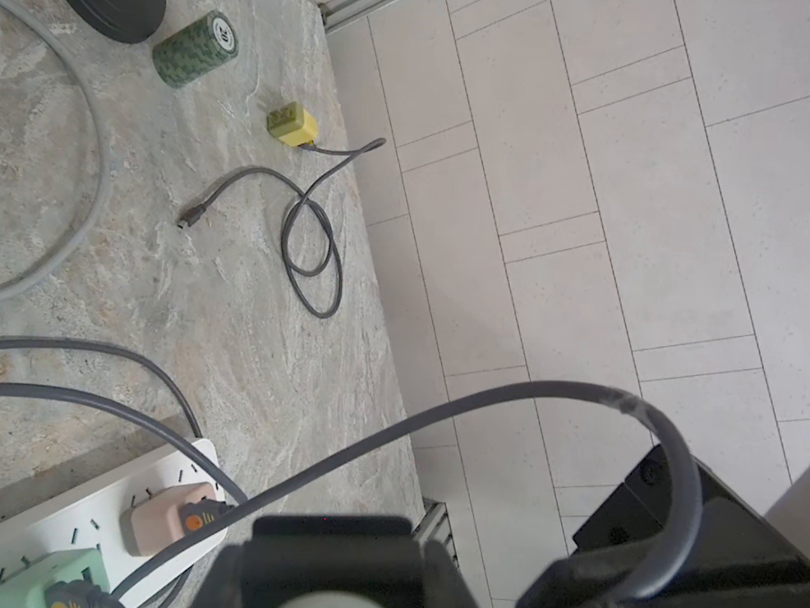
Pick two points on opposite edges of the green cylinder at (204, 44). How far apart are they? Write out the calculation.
Real span ≈ 7.5 cm
Edges: (157, 73), (233, 28)
Span in pixels = √((233 - 157)² + (73 - 28)²) = 88 px
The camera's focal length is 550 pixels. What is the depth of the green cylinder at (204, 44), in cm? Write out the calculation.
Distance from the camera = focal length × real span / span in pixels = 550 × 7.5 / 88 = 46.9 cm
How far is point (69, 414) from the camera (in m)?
0.350
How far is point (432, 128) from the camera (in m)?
0.805
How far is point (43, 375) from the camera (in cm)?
34.0
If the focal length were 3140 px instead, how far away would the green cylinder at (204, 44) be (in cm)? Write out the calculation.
Distance from the camera = focal length × real span / span in pixels = 3140 × 7.5 / 88 = 267.6 cm
